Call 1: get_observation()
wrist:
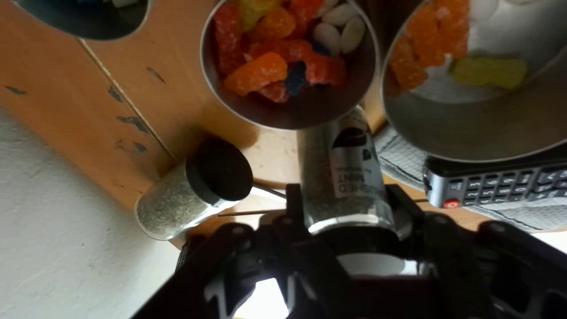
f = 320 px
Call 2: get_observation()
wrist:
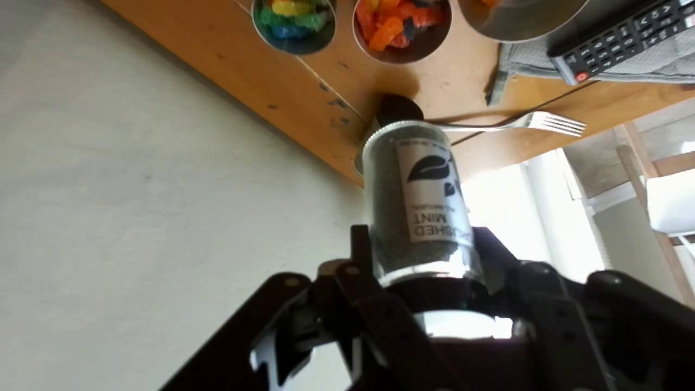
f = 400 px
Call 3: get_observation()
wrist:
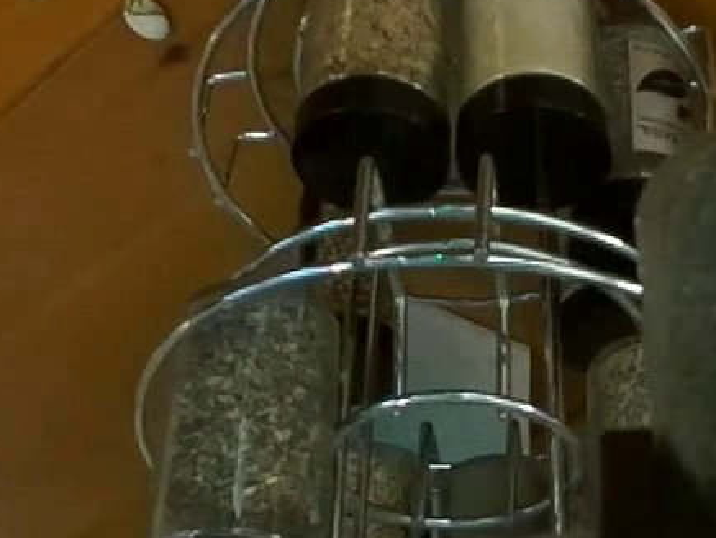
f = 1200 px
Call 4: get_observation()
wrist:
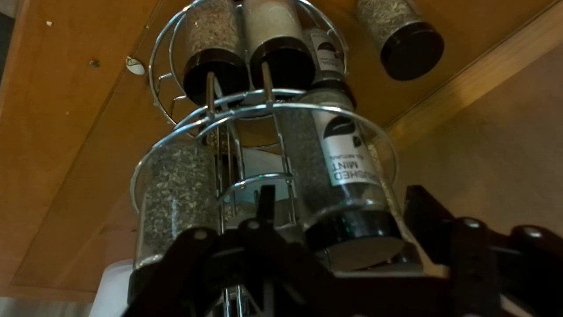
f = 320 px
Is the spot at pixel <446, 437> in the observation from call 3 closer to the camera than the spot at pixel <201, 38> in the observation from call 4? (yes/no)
No.

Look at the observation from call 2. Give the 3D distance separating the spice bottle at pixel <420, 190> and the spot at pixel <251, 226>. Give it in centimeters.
27.9 cm.

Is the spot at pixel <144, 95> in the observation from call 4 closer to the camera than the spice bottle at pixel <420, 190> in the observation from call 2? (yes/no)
No.

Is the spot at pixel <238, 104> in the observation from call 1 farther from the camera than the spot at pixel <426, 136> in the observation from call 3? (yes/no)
No.

